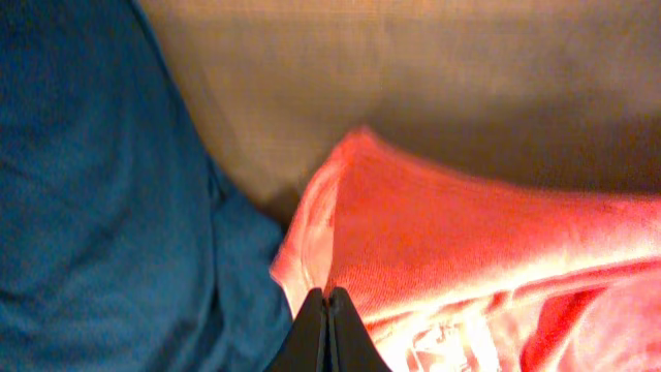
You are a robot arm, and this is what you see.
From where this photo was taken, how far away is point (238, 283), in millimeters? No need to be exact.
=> 255
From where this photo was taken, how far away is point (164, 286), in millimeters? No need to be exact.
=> 252
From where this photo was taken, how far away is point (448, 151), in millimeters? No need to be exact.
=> 279
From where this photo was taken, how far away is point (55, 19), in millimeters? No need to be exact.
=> 228
